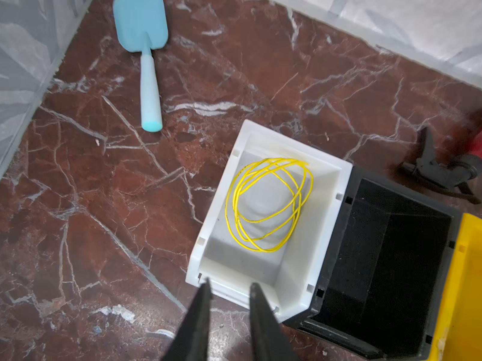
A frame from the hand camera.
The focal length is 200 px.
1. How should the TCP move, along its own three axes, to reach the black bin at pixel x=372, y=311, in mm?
184 millimetres to the right, 168 millimetres down, 96 millimetres forward
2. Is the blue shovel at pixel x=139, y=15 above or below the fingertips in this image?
above
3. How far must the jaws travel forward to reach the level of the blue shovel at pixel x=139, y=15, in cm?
29.3 centimetres
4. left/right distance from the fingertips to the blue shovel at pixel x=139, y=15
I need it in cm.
12.3 centimetres to the left
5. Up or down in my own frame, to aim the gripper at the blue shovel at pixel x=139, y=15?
up
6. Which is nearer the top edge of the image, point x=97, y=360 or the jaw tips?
the jaw tips
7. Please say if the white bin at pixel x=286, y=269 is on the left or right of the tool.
right
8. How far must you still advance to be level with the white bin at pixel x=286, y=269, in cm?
11.5 centimetres
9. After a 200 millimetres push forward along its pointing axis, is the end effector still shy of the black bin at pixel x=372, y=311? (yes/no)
no
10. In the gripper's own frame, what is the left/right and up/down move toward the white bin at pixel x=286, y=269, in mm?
72 millimetres to the right, 118 millimetres down
